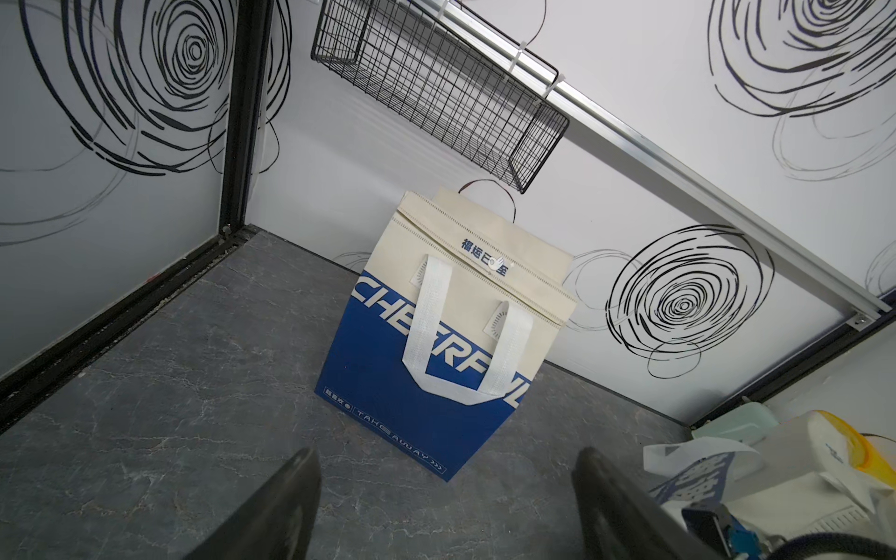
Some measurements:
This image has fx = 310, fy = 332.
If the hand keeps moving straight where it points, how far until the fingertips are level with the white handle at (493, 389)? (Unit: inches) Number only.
6.4
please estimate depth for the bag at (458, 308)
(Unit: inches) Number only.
11.9
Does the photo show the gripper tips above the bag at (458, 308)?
no
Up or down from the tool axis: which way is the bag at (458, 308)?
down
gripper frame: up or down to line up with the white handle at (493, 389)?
down
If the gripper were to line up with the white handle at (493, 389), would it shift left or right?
right
